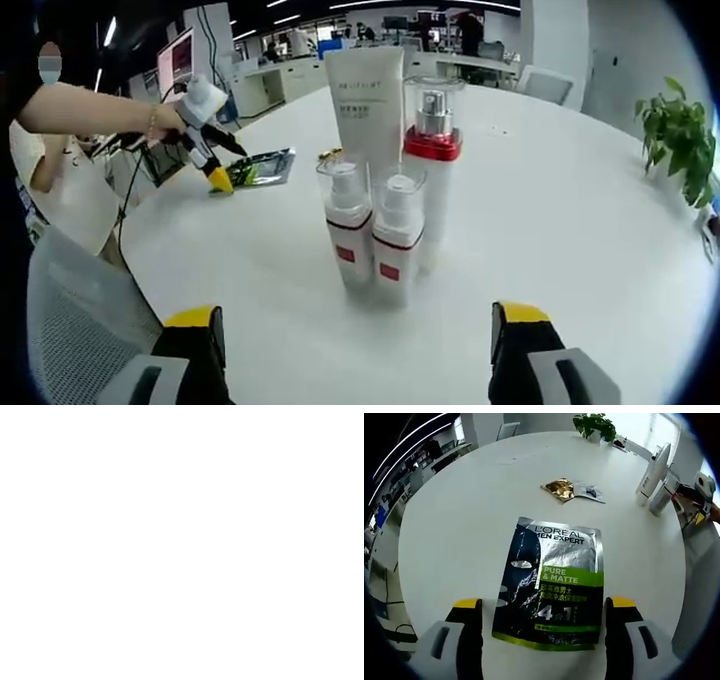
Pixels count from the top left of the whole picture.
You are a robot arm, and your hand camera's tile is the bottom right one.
Operator: The spot at pixel column 566, row 604 — depth? Round it. Reply in plain English.
Robot: Looks like 11 cm.
Operator: What's the range from the camera to the flat face-mask packet @ column 550, row 583? Round it. Reply in plain English.
Robot: 12 cm from the camera.
Operator: Guess how far the spot at pixel column 518, row 518 is from the lens. Round it. Reply in plain English.
Robot: Maybe 17 cm.
